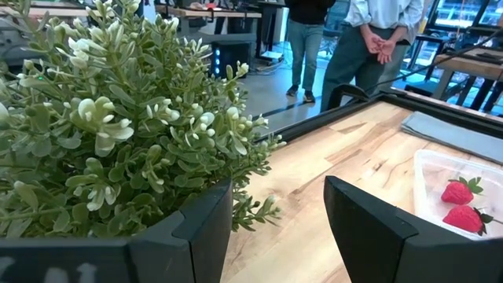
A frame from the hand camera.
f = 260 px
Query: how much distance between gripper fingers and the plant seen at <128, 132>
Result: Around 6.2 cm to the plant seen at <128, 132>.
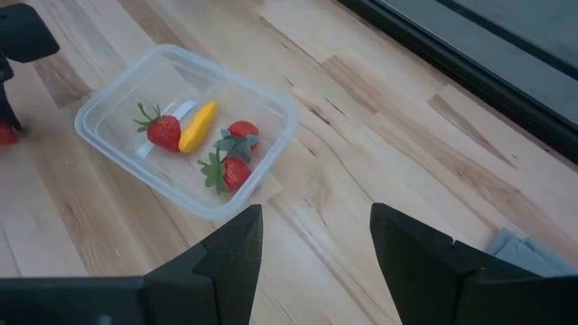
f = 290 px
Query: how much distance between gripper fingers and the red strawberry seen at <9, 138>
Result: Around 35.8 cm to the red strawberry seen at <9, 138>.
